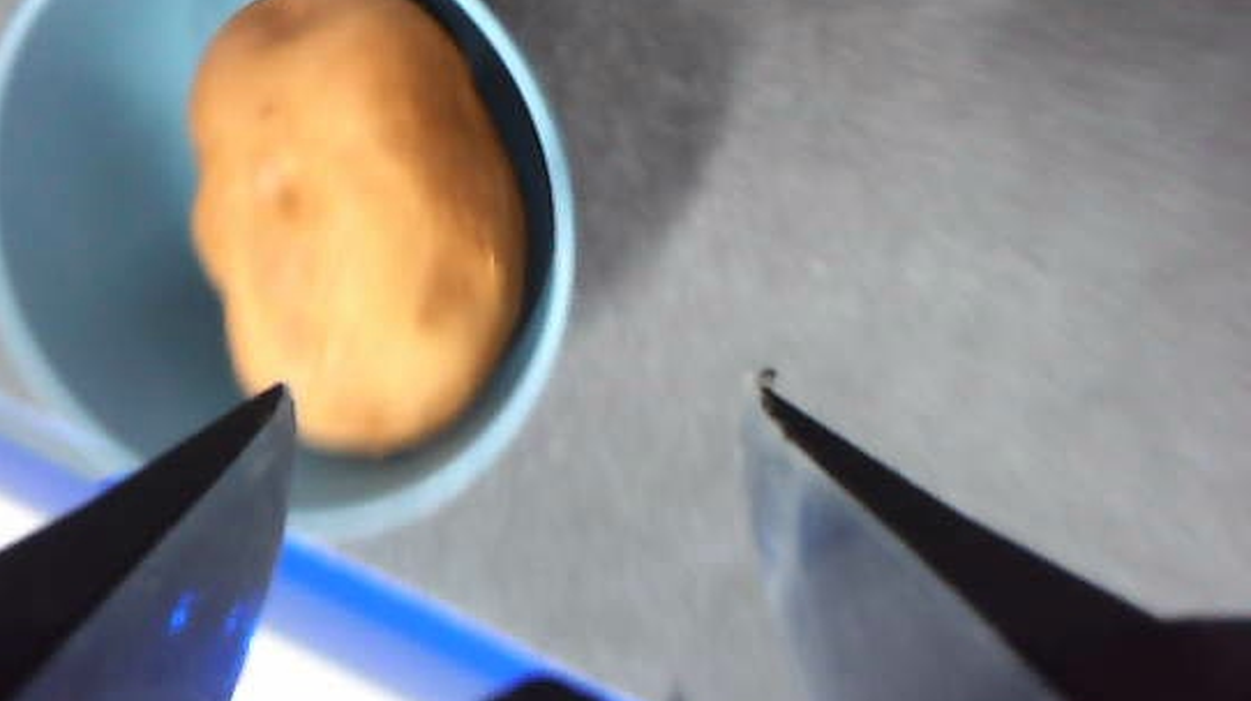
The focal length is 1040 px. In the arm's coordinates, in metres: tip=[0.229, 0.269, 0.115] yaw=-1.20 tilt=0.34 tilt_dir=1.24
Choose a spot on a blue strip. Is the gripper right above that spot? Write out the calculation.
Blue strip: at (331, 605)
Going straight down, the gripper lands at: (650, 256)
Gap right in the picture ~ -0.084 m
Gap up in the picture ~ -0.104 m
Picture right, in the arm's axes = (cos(yaw), sin(yaw)) = (cos(-1.20), sin(-1.20)) = (0.362, -0.932)
Picture up, in the arm's axes = (-sin(yaw), cos(yaw)) = (0.932, 0.362)
Move = gap right * picture right + gap up * picture up = -0.084 * (0.362, -0.932) + (-0.104) * (0.932, 0.362) = (-0.127, 0.041) m
Goal = tip + move = (0.229, 0.269) + (-0.127, 0.041) = (0.102, 0.310) m
Length of the move = sqrt((-0.127)**2 + 0.041**2) = 0.133 m
Lined up (within 0.02 m)? 0.133 >= 0.02, so no
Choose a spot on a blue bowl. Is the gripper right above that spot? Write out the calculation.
Blue bowl: at (105, 305)
Going straight down, the gripper lands at: (650, 256)
Gap right in the picture ~ -0.114 m
Gap up in the picture ~ -0.012 m
Picture right, in the arm's axes = (cos(yaw), sin(yaw)) = (cos(-1.20), sin(-1.20)) = (0.362, -0.932)
Picture up, in the arm's axes = (-sin(yaw), cos(yaw)) = (0.932, 0.362)
Move = gap right * picture right + gap up * picture up = -0.114 * (0.362, -0.932) + (-0.012) * (0.932, 0.362) = (-0.052, 0.102) m
Goal = tip + move = (0.229, 0.269) + (-0.052, 0.102) = (0.177, 0.371) m
Length of the move = sqrt((-0.052)**2 + 0.102**2) = 0.114 m
Lined up (within 0.02 m)? 0.114 >= 0.02, so no
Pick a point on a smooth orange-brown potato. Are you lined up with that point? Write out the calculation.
Smooth orange-brown potato: at (361, 201)
Going straight down, the gripper lands at: (650, 256)
Gap right in the picture ~ -0.046 m
Gap up in the picture ~ 0.018 m
Picture right, in the arm's axes = (cos(yaw), sin(yaw)) = (cos(-1.20), sin(-1.20)) = (0.362, -0.932)
Picture up, in the arm's axes = (-sin(yaw), cos(yaw)) = (0.932, 0.362)
Move = gap right * picture right + gap up * picture up = -0.046 * (0.362, -0.932) + 0.018 * (0.932, 0.362) = (0.000, 0.049) m
Goal = tip + move = (0.229, 0.269) + (0.000, 0.049) = (0.229, 0.318) m
Length of the move = sqrt(0.000**2 + 0.049**2) = 0.049 m
Lined up (within 0.02 m)? 0.049 >= 0.02, so no
